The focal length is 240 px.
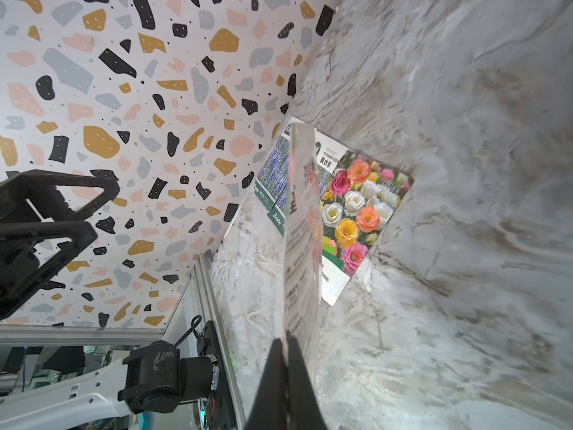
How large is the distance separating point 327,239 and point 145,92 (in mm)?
459

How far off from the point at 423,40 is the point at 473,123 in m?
0.15

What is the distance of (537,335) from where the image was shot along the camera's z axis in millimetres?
170

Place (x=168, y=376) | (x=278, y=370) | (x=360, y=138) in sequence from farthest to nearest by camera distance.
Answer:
(x=168, y=376)
(x=360, y=138)
(x=278, y=370)

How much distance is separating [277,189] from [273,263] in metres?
0.14

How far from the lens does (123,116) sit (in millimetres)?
490

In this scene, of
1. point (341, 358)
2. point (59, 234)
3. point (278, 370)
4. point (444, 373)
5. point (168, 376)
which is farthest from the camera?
point (168, 376)

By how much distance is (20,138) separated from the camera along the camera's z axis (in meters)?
0.44

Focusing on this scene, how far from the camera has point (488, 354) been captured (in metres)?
0.18

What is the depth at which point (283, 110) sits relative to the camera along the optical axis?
2.025 feet

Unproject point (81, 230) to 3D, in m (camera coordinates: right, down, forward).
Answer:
(-0.155, 0.011, 0.180)

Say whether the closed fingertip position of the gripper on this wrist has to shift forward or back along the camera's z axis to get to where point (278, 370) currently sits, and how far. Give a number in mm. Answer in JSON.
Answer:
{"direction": "back", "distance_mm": 20}

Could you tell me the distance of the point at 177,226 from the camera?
0.64 m

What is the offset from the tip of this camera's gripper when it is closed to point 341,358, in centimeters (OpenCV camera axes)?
(6.3, 10.4, 18.2)

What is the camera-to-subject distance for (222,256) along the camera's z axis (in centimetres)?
58.5

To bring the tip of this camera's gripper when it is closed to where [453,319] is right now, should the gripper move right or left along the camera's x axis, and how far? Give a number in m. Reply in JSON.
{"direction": "right", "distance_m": 0.143}

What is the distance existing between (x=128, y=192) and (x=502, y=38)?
0.67 m

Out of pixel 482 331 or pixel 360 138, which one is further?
pixel 360 138

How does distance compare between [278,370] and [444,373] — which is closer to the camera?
[278,370]

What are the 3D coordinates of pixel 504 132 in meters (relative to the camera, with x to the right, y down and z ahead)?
(0.197, -0.069, 0.218)

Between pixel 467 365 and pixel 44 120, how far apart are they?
2.308ft

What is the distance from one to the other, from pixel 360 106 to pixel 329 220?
0.561 feet

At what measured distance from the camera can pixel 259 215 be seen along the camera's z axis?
1.653ft

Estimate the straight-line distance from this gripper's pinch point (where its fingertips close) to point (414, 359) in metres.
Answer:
0.19

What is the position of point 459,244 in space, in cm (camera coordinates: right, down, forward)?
(15.7, 2.5, 22.0)

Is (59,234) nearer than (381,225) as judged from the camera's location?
Yes

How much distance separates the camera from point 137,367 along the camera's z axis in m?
0.38
